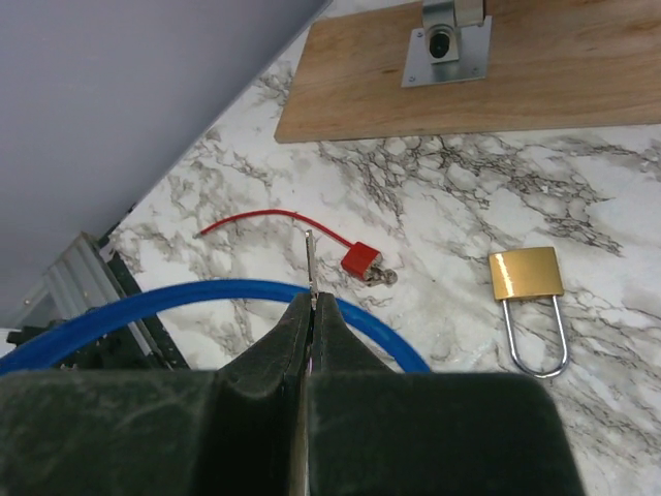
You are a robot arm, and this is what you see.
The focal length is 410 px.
What is the depth value of the point at (619, 96) (mm)? The point at (619, 96) is at a depth of 397 mm.
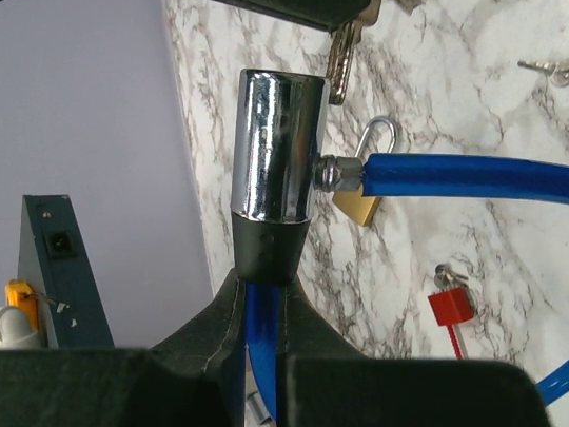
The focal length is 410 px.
What is the depth value of the point at (512, 68) (mm)? The point at (512, 68) is at a depth of 335 mm.
